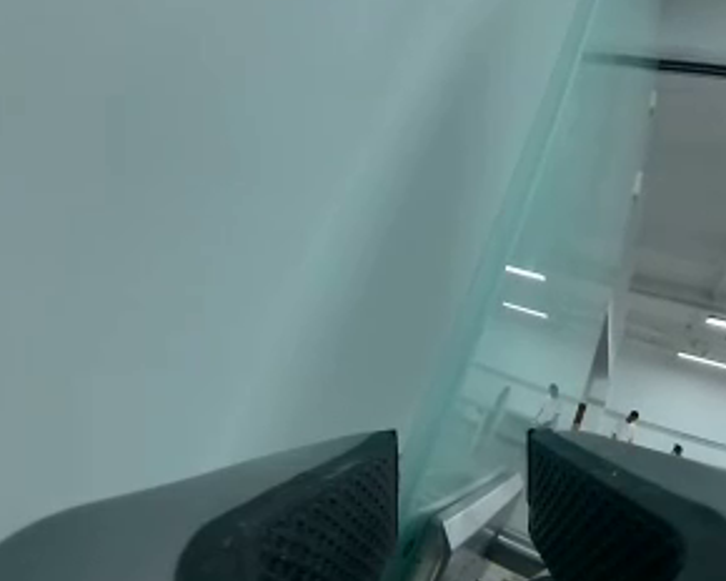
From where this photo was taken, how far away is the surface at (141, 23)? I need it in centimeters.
12.2 cm
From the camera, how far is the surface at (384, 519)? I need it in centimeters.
9.4 cm
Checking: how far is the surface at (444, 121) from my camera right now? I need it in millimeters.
270 mm
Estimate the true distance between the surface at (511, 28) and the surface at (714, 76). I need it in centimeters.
125.5 cm
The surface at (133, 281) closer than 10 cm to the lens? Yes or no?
no
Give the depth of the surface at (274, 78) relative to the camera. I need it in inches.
6.7 in
